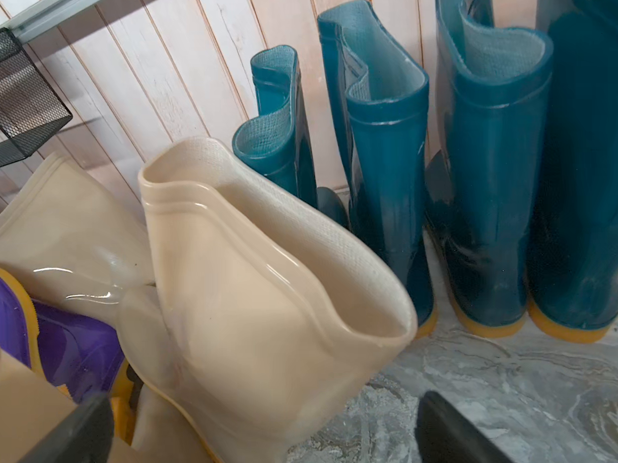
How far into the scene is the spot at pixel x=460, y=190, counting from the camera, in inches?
9.1 inches
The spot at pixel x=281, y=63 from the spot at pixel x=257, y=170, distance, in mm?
117 millimetres
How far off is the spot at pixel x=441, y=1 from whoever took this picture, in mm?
227 millimetres
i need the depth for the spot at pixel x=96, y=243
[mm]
395 millimetres
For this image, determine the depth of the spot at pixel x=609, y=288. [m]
0.282 metres
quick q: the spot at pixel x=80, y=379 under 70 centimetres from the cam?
yes
